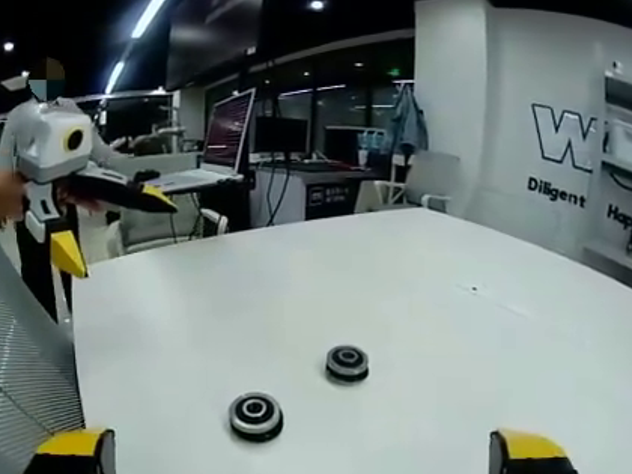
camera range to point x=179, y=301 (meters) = 0.408
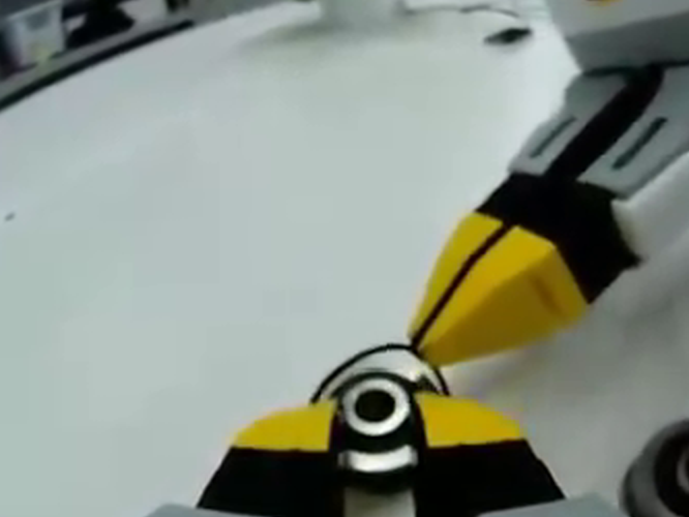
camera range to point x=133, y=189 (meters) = 0.304
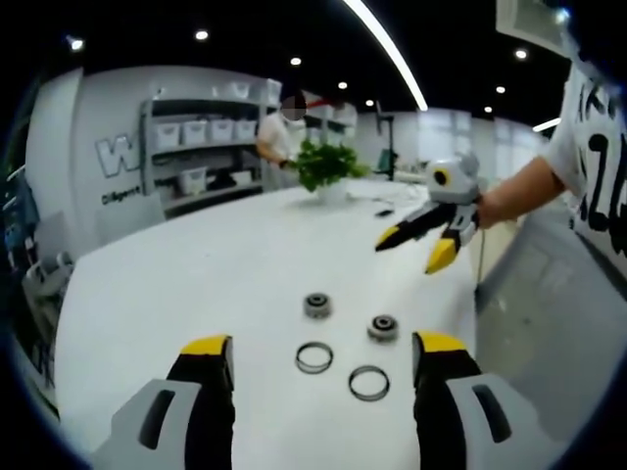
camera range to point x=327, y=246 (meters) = 0.526
